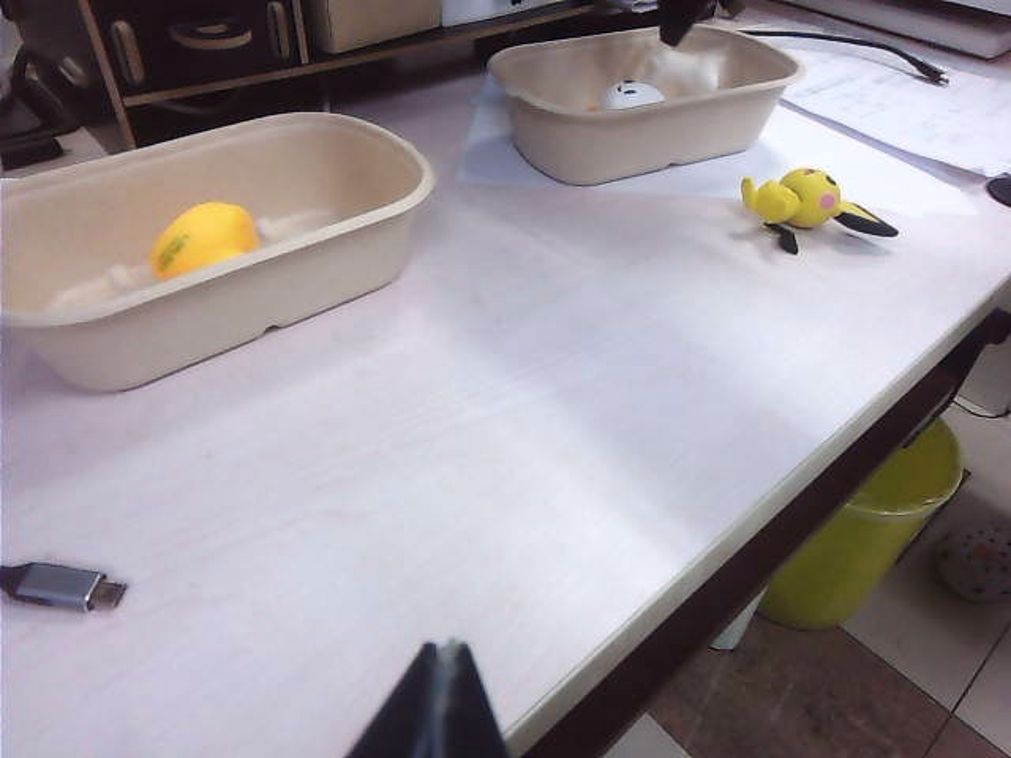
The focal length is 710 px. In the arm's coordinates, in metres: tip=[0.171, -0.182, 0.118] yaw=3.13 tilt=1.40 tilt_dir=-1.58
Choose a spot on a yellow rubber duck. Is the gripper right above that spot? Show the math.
Yellow rubber duck: at (212, 232)
Going straight down, the gripper lands: below the image
Error right in the image ≈ -0.122 m
Error up in the image ≈ 0.221 m
Image right, in the arm's axes = (cos(yaw), sin(yaw)) = (cos(3.13), sin(3.13)) = (-1.000, 0.012)
Image up, in the arm's axes = (-sin(yaw), cos(yaw)) = (-0.012, -1.000)
Move = error right × image right + error up × image up = -0.122 × (-1.000, 0.012) + 0.221 × (-0.012, -1.000) = (0.119, -0.222) m
Target = tip + move = (0.171, -0.182) + (0.119, -0.222) = (0.290, -0.404) m
Length of the move = √(0.119² + (-0.222)²) = 0.252 m
Lined up (within 0.02 m)? 0.252 ≥ 0.02, so no
